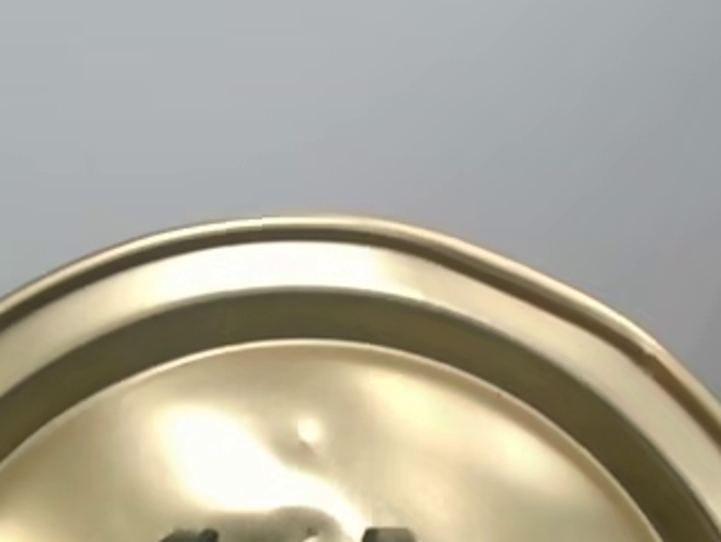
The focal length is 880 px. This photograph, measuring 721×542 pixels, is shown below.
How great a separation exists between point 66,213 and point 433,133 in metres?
0.208

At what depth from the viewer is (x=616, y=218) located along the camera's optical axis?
1.760 ft

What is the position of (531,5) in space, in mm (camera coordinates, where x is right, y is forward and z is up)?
(100, 519, 154)

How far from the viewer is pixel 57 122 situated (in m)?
0.462

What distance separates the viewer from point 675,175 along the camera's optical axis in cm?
54.4

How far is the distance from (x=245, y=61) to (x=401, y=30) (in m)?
0.090

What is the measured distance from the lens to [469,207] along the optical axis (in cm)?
51.9

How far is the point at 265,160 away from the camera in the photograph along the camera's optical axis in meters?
0.489

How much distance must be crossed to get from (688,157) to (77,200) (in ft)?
1.195

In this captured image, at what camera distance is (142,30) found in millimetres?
469

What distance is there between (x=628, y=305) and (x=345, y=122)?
20.8 centimetres

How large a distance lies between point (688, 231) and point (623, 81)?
103 mm

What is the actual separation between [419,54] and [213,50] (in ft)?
0.378

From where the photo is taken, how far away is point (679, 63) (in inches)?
21.38

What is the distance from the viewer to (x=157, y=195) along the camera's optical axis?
1.565 feet

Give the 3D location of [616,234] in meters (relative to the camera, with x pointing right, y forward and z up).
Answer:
(0.158, 0.536, 0.022)

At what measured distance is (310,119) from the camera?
49.3cm

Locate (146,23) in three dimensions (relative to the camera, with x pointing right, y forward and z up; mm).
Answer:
(-112, 470, 129)
